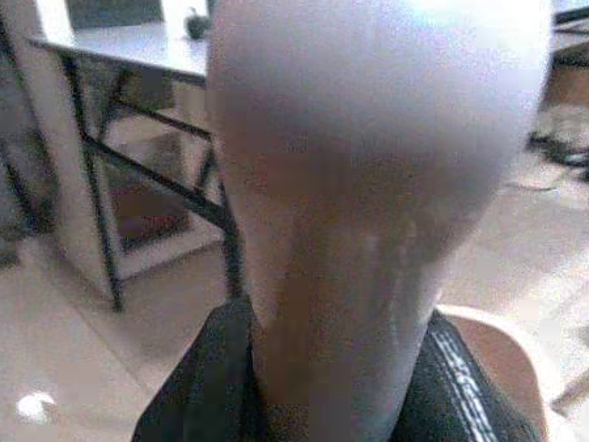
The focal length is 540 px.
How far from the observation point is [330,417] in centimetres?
6.1

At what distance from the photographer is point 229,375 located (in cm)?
6.7

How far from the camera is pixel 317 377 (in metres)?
0.058

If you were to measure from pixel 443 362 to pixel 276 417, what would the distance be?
0.071ft

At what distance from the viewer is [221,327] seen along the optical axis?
7.6 centimetres

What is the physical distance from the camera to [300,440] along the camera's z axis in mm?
66

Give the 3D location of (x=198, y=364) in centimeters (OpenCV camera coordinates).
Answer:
(-1.3, 1.9, 7.0)

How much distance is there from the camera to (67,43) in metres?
0.918

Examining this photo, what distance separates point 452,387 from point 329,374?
16mm

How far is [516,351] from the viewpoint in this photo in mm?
595

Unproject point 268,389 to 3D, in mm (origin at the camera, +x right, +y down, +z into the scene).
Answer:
(-3, 21, 64)

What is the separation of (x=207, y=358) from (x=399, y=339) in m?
0.027

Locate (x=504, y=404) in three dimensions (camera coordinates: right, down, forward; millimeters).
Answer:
(25, 22, 63)

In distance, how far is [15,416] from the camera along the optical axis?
95.5cm

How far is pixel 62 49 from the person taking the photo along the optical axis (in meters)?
0.911
